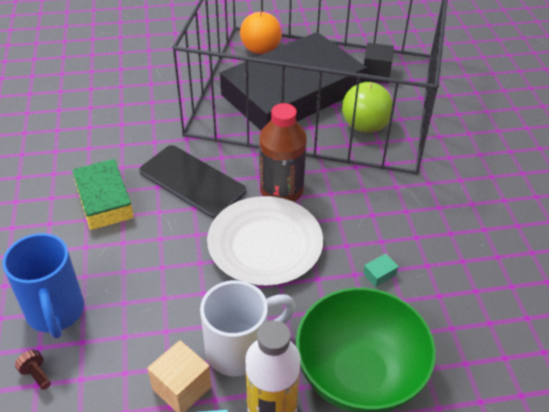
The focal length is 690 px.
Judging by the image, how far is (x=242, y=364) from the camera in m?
0.745

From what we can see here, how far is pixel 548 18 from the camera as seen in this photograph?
1268mm

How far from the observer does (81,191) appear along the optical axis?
2.975 ft

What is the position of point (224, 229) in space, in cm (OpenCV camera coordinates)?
(-6.5, 3.1, 89.0)

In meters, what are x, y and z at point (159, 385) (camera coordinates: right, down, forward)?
(-0.120, 0.186, 0.721)

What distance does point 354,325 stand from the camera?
791 millimetres

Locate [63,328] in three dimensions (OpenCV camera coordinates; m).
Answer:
(-0.242, 0.141, 0.799)

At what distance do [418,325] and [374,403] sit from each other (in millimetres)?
97

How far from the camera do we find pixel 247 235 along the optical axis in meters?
0.895

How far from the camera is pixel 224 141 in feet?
3.336

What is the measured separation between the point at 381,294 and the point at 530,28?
72.0 cm

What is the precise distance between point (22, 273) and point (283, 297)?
30.0 cm

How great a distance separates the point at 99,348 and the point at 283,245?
0.257 m

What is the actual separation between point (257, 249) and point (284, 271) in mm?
52

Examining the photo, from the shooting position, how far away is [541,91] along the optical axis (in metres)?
1.118

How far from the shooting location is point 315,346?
0.768m

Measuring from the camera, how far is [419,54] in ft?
3.853
